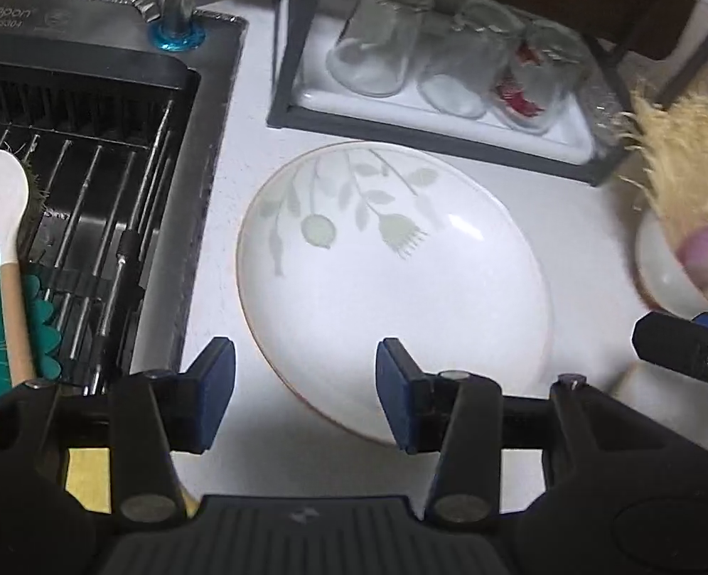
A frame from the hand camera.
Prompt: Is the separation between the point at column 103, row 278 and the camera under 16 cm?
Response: no

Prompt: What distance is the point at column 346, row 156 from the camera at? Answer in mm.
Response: It's 320 mm away.

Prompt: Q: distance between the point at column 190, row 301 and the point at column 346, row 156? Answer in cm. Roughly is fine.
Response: It comes to 13 cm.

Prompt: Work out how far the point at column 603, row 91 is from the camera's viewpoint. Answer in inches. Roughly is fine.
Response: Depth: 16 in.

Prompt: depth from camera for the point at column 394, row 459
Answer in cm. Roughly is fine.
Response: The camera is 28 cm from the point at column 394, row 459.

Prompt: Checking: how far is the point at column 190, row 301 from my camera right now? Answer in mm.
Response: It's 280 mm away.

